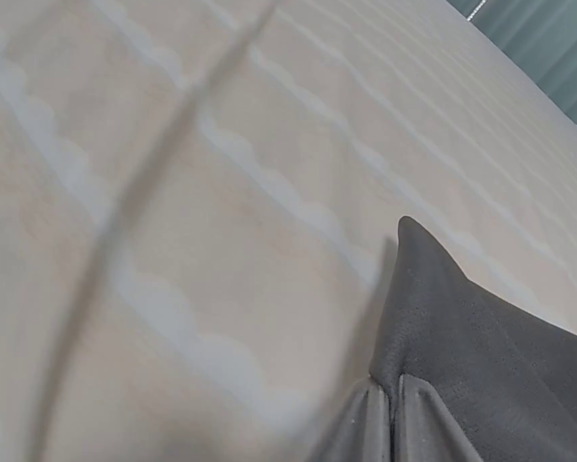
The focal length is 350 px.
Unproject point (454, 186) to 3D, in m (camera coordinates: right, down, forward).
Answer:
(0.124, -0.033, 0.241)

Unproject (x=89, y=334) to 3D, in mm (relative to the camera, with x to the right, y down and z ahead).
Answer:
(-62, 31, 104)

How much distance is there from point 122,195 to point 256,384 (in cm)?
8.4

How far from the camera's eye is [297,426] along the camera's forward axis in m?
0.111

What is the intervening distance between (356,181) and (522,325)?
5.11 inches

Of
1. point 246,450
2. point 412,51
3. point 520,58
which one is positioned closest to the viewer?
point 246,450

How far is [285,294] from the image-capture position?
138 mm

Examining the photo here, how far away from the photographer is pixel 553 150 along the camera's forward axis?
471 mm

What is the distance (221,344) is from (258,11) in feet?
0.842

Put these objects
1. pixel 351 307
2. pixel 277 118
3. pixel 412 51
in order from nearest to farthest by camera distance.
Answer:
1. pixel 351 307
2. pixel 277 118
3. pixel 412 51

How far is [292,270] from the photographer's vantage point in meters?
0.145

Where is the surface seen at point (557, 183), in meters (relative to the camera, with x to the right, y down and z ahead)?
(0.360, -0.063, 0.377)

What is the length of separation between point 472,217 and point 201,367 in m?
0.204

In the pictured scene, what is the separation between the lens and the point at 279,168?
6.87 inches

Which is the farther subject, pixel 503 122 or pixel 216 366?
pixel 503 122

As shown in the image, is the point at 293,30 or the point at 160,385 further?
the point at 293,30

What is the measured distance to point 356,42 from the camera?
0.317 metres

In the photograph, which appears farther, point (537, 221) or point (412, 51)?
point (412, 51)

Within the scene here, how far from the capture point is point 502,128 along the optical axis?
39.2 centimetres

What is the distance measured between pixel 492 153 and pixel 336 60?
194 mm

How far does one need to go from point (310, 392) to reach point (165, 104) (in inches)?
5.58

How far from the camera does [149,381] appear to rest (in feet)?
0.341

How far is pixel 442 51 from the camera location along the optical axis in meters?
0.471
